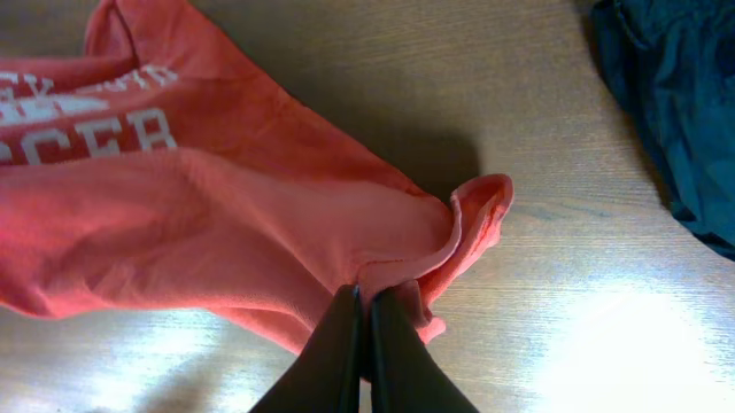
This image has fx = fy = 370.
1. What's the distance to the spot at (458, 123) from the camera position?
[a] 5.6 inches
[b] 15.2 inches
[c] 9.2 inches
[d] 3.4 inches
[b]
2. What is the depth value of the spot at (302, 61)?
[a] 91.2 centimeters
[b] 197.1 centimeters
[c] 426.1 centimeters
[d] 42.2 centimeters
[d]
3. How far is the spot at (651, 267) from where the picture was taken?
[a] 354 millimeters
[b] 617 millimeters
[a]
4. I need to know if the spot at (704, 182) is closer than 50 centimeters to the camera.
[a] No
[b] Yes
[b]
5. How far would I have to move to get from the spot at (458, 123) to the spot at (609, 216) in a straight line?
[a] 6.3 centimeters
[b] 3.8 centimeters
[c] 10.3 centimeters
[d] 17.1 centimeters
[d]
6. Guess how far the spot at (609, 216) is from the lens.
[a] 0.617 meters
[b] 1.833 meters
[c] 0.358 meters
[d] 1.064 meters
[c]
